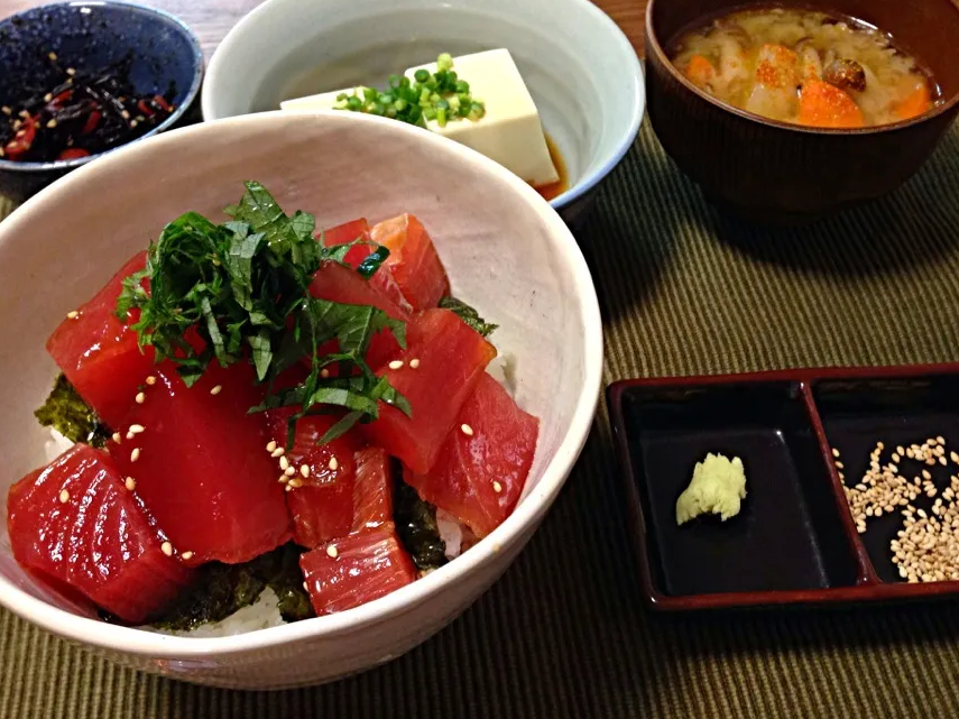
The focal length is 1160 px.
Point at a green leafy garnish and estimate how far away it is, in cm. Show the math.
Location: (258, 306)
Edge pixels: (150, 250), (408, 407)
Span in the image = sqrt((408 - 150)^2 + (407 - 250)^2) = 302 px
True span ≈ 7.0 cm
Distance from the camera = focal length * true span / span in the image = 1160 * 7.0 / 302 = 26.9 cm
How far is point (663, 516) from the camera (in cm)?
32.1
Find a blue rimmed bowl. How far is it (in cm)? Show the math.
Location: (432, 25)
Edge pixels: (240, 21), (641, 79)
Span in the image = sqrt((641 - 240)^2 + (79 - 21)^2) = 405 px
True span ≈ 14.0 cm
Distance from the camera = focal length * true span / span in the image = 1160 * 14.0 / 405 = 40.1 cm
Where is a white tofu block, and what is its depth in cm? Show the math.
Location: (497, 122)
Edge pixels: (282, 102), (542, 131)
Span in the image = sqrt((542 - 282)^2 + (131 - 102)^2) = 262 px
True span ≈ 8.5 cm
Distance from the camera = focal length * true span / span in the image = 1160 * 8.5 / 262 = 37.6 cm
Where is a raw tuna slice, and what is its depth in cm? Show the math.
Location: (204, 466)
Edge pixels: (162, 365), (247, 560)
Span in the image = sqrt((247 - 162)^2 + (560 - 365)^2) = 213 px
True span ≈ 5.0 cm
Distance from the camera = focal length * true span / span in the image = 1160 * 5.0 / 213 = 27.2 cm
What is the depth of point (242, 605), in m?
0.28
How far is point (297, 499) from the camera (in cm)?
27.3
